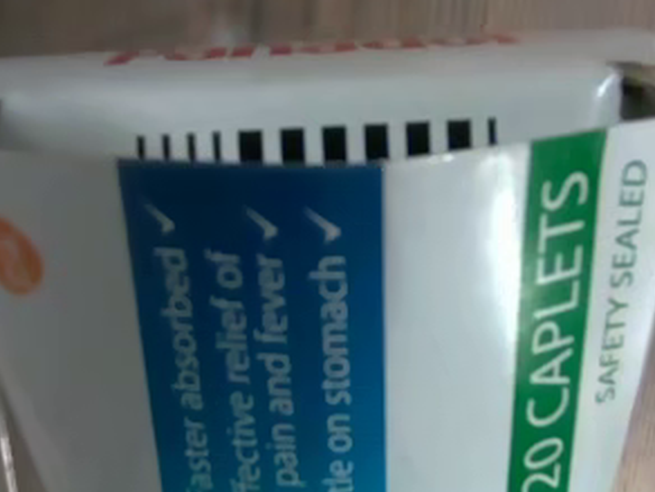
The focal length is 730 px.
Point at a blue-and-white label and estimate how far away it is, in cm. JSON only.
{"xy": [256, 261], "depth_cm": 4.7}
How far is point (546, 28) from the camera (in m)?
0.165
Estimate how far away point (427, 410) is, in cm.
5.2
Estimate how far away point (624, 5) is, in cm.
16.5
